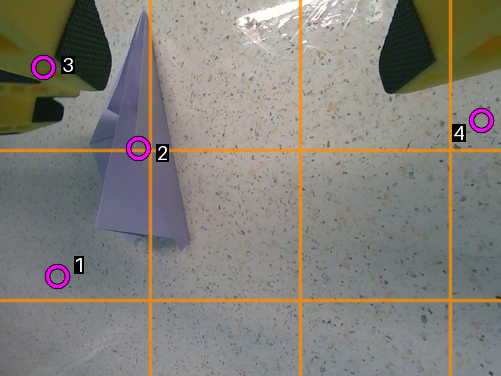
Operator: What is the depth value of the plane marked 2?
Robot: 9.4 inches
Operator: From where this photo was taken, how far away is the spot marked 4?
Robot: 6.4 inches
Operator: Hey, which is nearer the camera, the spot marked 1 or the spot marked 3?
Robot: the spot marked 3
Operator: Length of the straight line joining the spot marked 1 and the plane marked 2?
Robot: 11.0 inches
